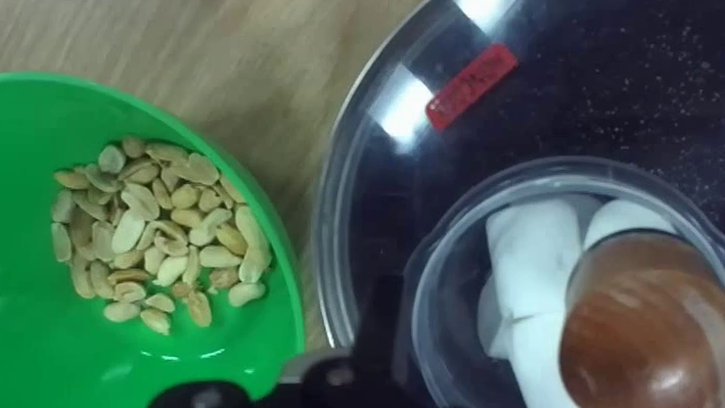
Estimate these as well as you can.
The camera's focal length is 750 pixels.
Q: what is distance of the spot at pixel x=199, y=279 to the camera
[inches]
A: 11.7 in.
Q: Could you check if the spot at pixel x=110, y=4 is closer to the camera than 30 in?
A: Yes.
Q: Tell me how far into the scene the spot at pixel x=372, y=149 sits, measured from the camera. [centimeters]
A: 18.1 cm.
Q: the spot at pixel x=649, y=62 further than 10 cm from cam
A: Yes.
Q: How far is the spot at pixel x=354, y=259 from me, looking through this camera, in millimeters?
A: 191 mm.
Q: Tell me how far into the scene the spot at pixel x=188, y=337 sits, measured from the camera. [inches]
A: 12.0 in.
